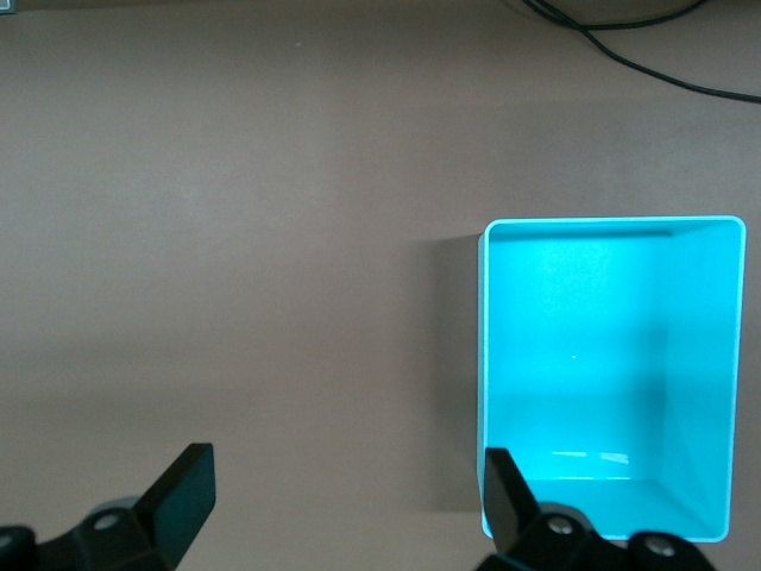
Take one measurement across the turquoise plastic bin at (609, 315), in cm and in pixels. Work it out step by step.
Actual size ~ 24.7 cm
Edges: (479, 376), (736, 379)
Size in the image = sqrt((736 - 479)**2 + (379 - 376)**2) = 257 px
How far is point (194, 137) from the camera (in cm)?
53.5
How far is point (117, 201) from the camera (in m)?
0.547
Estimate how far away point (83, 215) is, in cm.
55.1
